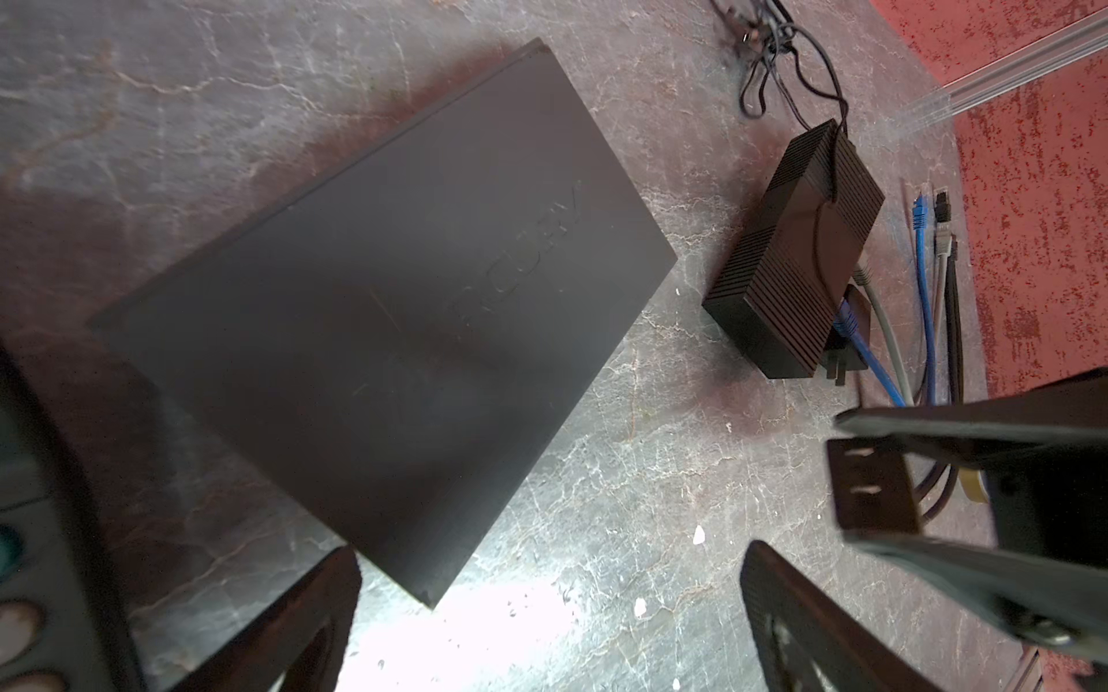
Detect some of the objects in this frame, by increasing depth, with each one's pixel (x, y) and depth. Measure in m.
black flat box: [396, 341], 0.112 m
blue ethernet cable: [845, 323], 0.264 m
black power adapter: [840, 357], 0.272 m
gray cable: [862, 277], 0.290 m
blue ethernet cable: [920, 214], 0.397 m
black cable: [953, 321], 0.463 m

